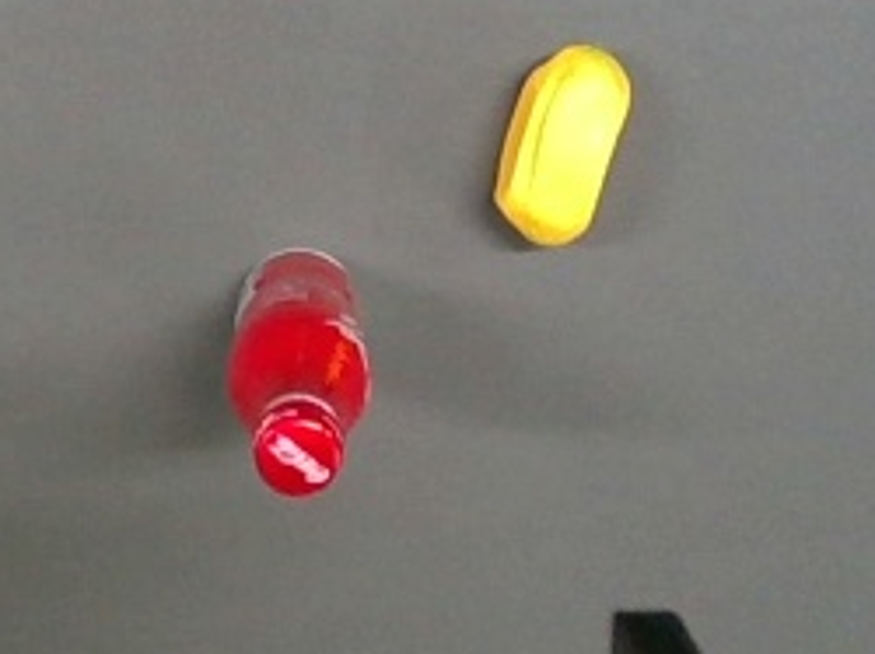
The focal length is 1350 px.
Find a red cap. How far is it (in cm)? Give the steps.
Location: (302, 438)
Opposite edges: (253, 449), (344, 449)
Span in pixels = 344 - 253 = 91 px
Real span ≈ 2.8 cm
Depth = focal length × real span / span in pixels = 1350 × 2.8 / 91 = 41.5 cm
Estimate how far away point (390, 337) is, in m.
0.603
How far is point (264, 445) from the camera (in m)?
0.416
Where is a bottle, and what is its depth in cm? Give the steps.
Location: (302, 351)
Opposite edges: (229, 372), (369, 372)
Span in pixels = 369 - 229 = 140 px
Real span ≈ 5.0 cm
Depth = focal length × real span / span in pixels = 1350 × 5.0 / 140 = 48.2 cm
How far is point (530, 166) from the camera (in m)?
0.560
